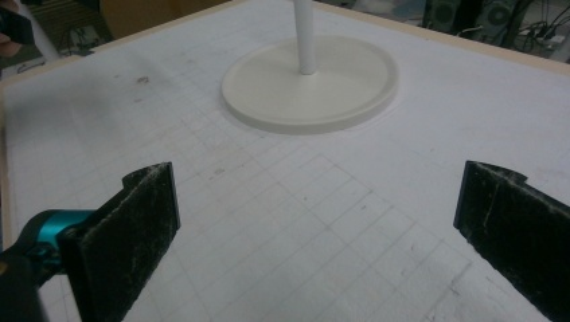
<question>Quick one: depth of the point at (363, 175)?</question>
<answer>9.4 inches.</answer>
<question>the depth at the point at (125, 90)?</question>
<answer>15.4 inches.</answer>
<question>What's the distance to the point at (498, 134) from the camera position?</question>
<answer>10.0 inches.</answer>
<question>Say which is nearer to the lens: the point at (183, 40) or the point at (186, 199).</question>
<answer>The point at (186, 199).</answer>
<question>Could you work out the distance between the point at (183, 40) and the point at (125, 90)?</question>
<answer>6.2 inches.</answer>
<question>I need to know which of the point at (145, 144) and the point at (460, 26) is farther from the camera.</question>
<answer>The point at (460, 26).</answer>
<question>What distance separates the point at (186, 199) from the point at (145, 144)?</question>
<answer>3.9 inches.</answer>
<question>What is the distance between the point at (498, 134) and the point at (363, 175), measured point to point?</question>
<answer>5.0 inches.</answer>
